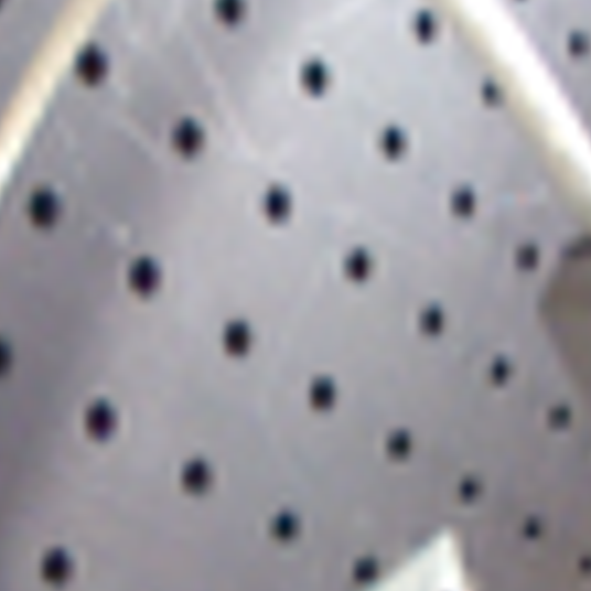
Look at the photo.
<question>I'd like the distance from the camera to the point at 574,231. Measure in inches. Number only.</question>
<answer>12.4</answer>
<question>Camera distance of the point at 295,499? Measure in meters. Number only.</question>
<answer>0.266</answer>
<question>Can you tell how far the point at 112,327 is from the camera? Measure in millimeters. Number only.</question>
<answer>241</answer>
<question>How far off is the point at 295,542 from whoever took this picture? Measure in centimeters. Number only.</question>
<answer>26.7</answer>
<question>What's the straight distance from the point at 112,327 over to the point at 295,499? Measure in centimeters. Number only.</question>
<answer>5.6</answer>
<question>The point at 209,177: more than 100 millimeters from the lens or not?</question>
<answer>Yes.</answer>
